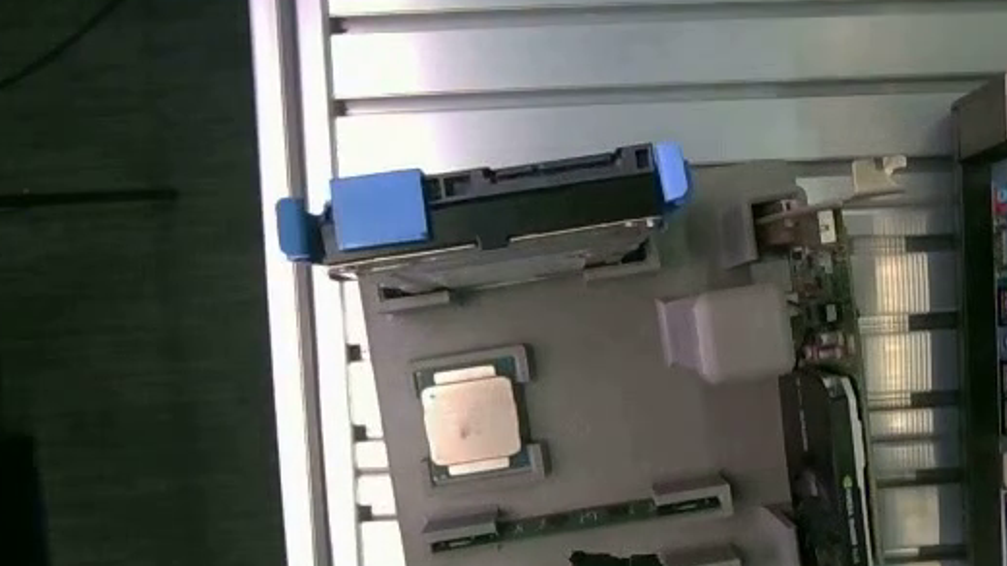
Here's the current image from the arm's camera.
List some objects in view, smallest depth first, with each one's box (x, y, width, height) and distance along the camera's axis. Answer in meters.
1. green circuit board: [755, 200, 109, 192]; 0.316 m
2. green circuit board: [432, 496, 288, 56]; 0.358 m

